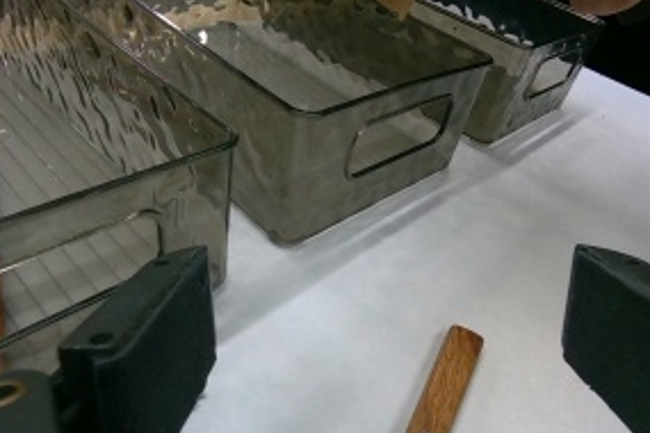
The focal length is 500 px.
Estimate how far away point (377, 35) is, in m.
0.340
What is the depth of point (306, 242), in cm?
25.5
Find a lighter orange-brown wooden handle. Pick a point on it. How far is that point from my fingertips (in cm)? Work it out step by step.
Where the fingertips would meet: at (393, 273), depth: about 11.4 cm
Lighter orange-brown wooden handle: at (436, 409), depth: about 18.6 cm
Ahead = object depth - fingertip depth = 18.6 - 11.4 = 7.2 cm
Right of the fingertips: about 2.3 cm
Down from the fingertips: about 5.6 cm
Total distance = sqrt(ahead^2 + right^2 + down^2) = sqrt(7.2^2 + 2.3^2 + 5.6^2) = 9.4 cm
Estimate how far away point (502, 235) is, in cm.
29.2
